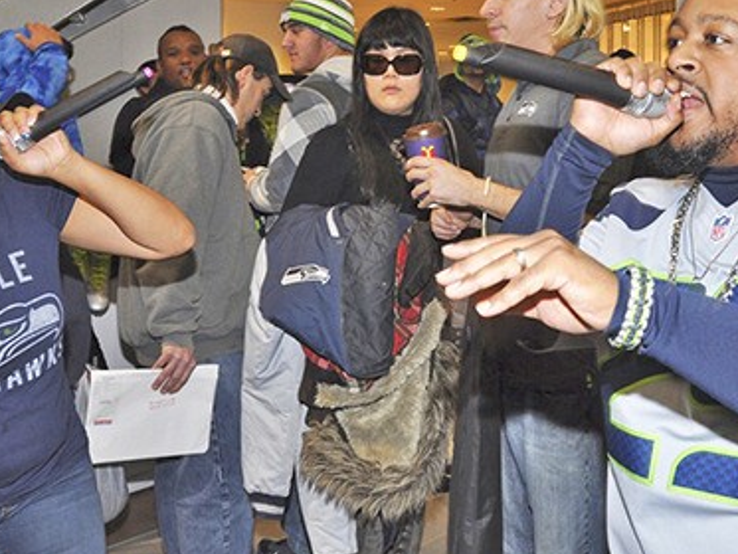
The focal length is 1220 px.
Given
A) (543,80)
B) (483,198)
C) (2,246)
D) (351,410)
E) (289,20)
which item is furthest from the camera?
(289,20)

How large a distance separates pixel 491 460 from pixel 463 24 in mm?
11862

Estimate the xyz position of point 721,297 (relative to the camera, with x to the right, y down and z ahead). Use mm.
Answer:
(490, 29, 1686)

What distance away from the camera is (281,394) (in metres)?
3.56

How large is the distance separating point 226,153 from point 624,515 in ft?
6.77

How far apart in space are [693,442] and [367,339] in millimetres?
1543

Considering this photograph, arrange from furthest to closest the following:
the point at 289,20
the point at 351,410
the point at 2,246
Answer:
the point at 289,20 > the point at 351,410 > the point at 2,246

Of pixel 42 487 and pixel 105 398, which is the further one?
pixel 105 398

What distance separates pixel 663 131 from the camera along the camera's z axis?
182 cm

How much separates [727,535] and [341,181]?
1855 mm

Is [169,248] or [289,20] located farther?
[289,20]

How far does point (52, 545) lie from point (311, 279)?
1.06m

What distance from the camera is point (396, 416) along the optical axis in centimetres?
326

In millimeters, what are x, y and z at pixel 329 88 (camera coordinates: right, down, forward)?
(-127, -607, 3914)

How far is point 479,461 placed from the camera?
2913 millimetres

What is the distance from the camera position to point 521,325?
273cm

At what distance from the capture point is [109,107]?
25.9 feet

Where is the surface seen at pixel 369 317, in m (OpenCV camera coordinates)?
(0.00, 0.11, 3.17)

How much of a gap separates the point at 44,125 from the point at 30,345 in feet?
1.52

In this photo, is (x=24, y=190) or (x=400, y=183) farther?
(x=400, y=183)

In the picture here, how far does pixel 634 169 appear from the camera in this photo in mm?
2735

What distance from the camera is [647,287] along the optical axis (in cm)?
126

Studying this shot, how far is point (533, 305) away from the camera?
4.61ft
